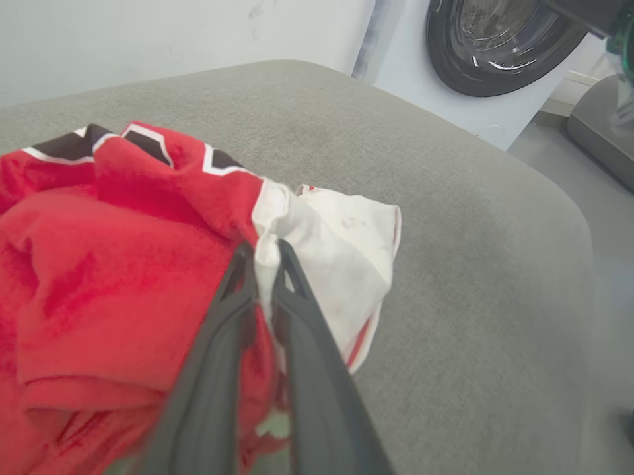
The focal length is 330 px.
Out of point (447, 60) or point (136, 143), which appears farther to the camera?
point (447, 60)

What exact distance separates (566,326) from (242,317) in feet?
0.859

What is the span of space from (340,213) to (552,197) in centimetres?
31.2

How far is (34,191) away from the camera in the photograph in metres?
0.117

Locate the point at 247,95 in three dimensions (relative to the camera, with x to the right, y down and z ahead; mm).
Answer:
(-77, -158, 347)

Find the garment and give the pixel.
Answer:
(73,278)

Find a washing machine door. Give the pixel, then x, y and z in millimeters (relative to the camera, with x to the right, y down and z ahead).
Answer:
(503,39), at (582, -620, 1037)

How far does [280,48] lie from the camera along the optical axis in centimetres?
75.3

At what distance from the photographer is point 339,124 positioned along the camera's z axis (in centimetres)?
35.4

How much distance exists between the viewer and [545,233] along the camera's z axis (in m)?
0.322

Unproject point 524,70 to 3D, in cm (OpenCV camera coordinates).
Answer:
(67.3, -54.7, 109.2)

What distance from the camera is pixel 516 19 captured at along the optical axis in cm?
92.5

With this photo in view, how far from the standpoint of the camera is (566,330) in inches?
9.60

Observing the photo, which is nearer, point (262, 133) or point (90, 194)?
point (90, 194)

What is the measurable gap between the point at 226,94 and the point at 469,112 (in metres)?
1.143

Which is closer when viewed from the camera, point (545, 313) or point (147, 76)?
point (545, 313)

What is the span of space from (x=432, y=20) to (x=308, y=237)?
1.135 metres

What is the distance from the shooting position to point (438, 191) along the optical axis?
318 mm

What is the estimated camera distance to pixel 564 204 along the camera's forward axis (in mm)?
375
